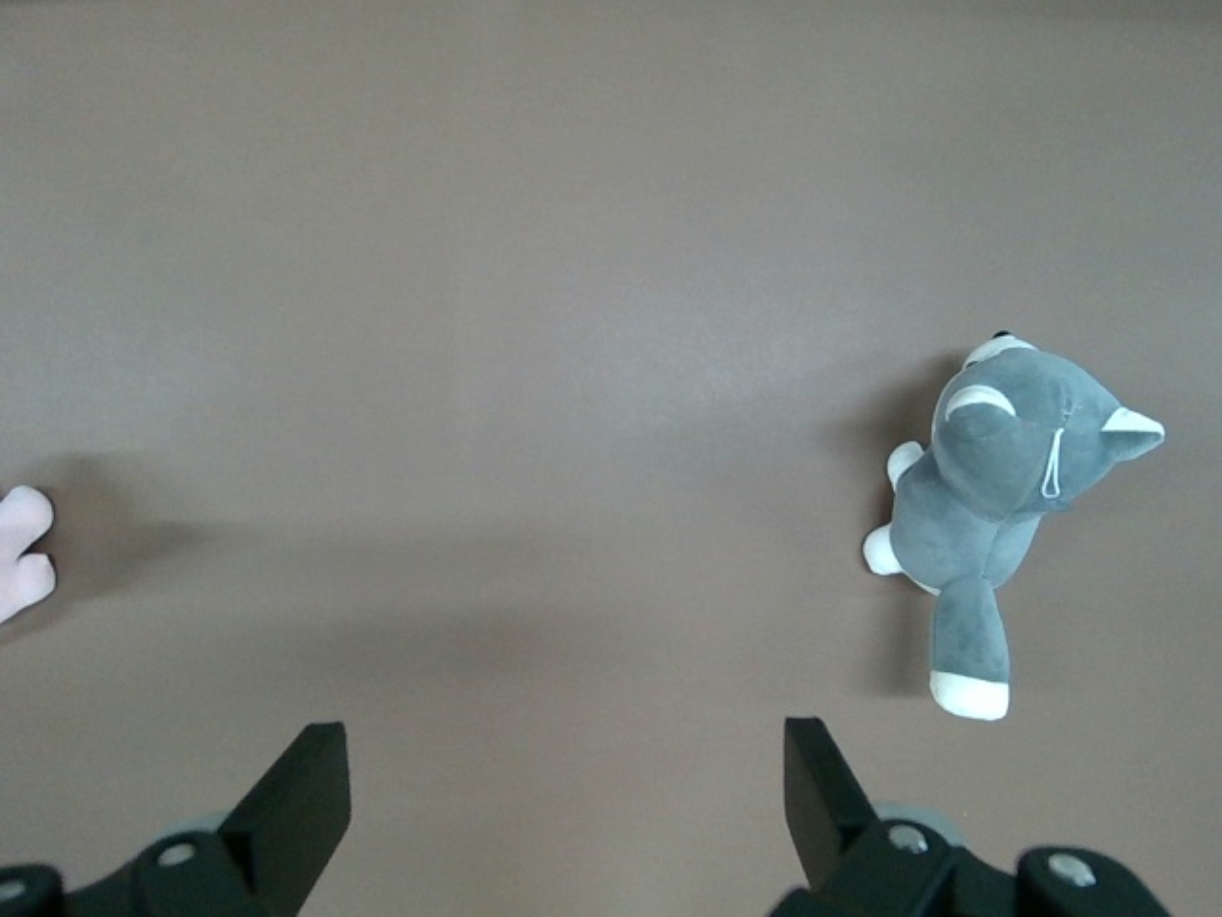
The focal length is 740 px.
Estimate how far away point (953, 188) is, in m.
0.611
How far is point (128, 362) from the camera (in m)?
0.599
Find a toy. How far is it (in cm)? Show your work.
Position in the image: (27, 574)
Edge pixels: (27, 488), (27, 606)
Apparent size = 606 − 488 = 118 px
Physical size ≈ 9.4 cm
Depth = focal length × physical size ÷ apparent size = 740 × 9.4 ÷ 118 = 58.9 cm
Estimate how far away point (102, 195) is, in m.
0.593
